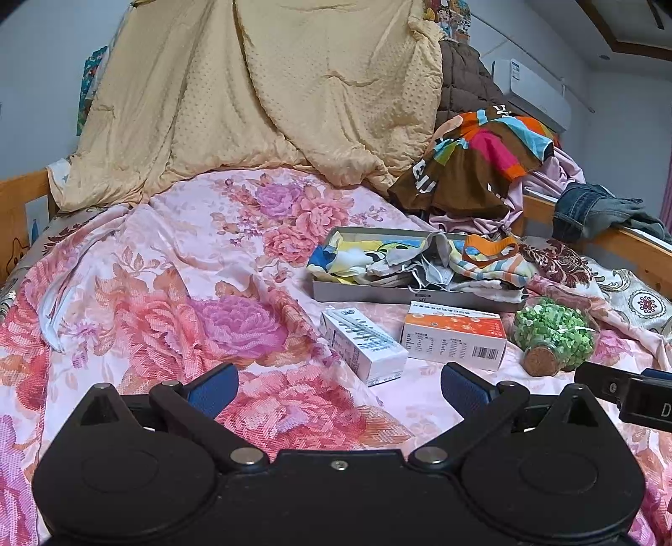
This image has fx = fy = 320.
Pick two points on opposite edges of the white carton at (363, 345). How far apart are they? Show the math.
Real span ~ 12.0 cm
Opposite edges: (325, 310), (397, 378)
Apparent span = sqrt((397 - 325)**2 + (378 - 310)**2) = 99 px
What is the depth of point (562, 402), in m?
0.074
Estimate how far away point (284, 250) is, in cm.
63.9
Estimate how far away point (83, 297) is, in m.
0.210
